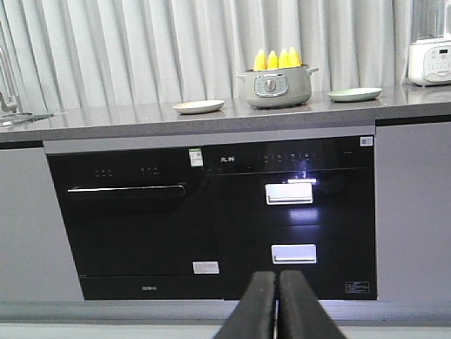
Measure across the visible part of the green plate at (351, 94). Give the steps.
Actual size: about 18.0 cm
Edge pixels: (328, 96), (380, 93)
Size in pixels = sqrt((380 - 328)^2 + (96 - 93)^2) = 52 px
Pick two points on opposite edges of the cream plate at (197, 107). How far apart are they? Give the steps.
Actual size: about 17.6 cm
Edge pixels: (174, 109), (223, 105)
Size in pixels = sqrt((223 - 174)^2 + (109 - 105)^2) = 49 px
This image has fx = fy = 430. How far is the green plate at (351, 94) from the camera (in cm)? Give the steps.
Depth = focal length * actual size / size in pixels = 430 * 18.0 / 52 = 148.8 cm
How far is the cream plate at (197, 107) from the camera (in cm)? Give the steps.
Depth = focal length * actual size / size in pixels = 430 * 17.6 / 49 = 154.4 cm
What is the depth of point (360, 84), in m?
1.945
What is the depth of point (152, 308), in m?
1.756
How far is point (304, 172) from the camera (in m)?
1.470
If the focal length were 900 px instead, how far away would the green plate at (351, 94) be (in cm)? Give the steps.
Depth = focal length * actual size / size in pixels = 900 * 18.0 / 52 = 311.5 cm
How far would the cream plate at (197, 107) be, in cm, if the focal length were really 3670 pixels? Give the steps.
Depth = focal length * actual size / size in pixels = 3670 * 17.6 / 49 = 1318.2 cm
